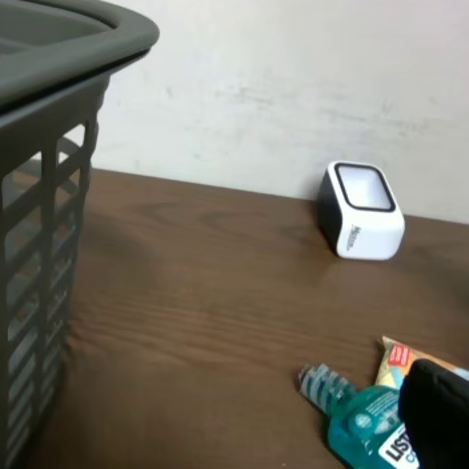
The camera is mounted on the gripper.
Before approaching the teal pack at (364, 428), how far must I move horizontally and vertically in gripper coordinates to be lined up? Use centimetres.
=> right by 12.7; down by 19.2
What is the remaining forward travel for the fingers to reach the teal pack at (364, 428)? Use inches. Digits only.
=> 5.7
